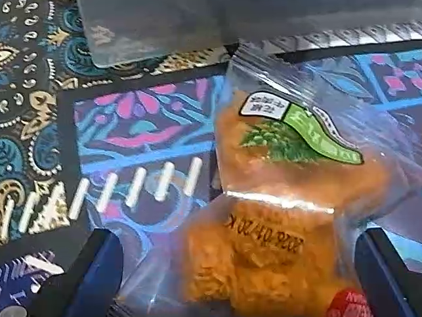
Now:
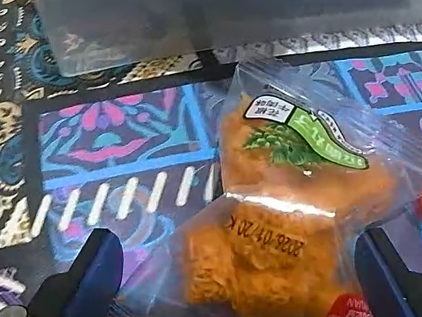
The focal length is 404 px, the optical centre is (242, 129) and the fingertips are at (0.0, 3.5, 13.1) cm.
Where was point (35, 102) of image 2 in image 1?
[69, 92]
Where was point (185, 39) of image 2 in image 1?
[213, 34]
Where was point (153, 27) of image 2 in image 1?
[182, 22]
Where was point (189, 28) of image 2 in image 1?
[216, 24]
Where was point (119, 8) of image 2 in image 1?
[147, 4]
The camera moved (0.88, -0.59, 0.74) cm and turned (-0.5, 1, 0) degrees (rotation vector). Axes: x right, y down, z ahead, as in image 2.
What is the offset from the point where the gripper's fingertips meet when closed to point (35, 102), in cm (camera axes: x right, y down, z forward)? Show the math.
Match in image 1: (69, 92)
Lens distortion: too large to triangulate
Depth by eye ≈ 14.2 cm
Right of the camera ≈ -8.0 cm
Down from the camera ≈ -1.0 cm
From the fingertips = (right, down, depth) − fingertips = (-8.0, -1.0, 14.2) − (0.0, 3.5, 13.1) = (-8.0, -4.5, 1.1) cm
Would closing now pinch that exact spot? no
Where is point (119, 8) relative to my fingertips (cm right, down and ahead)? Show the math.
Match in image 1: (147, 4)
Lens distortion: too large to triangulate
Depth by eye ≈ 13.0 cm
Right of the camera ≈ -4.2 cm
Down from the camera ≈ -4.2 cm
From the fingertips = (right, down, depth) − fingertips = (-4.2, -4.2, 13.0) − (0.0, 3.5, 13.1) = (-4.2, -7.7, -0.1) cm
Would closing now pinch that exact spot? no
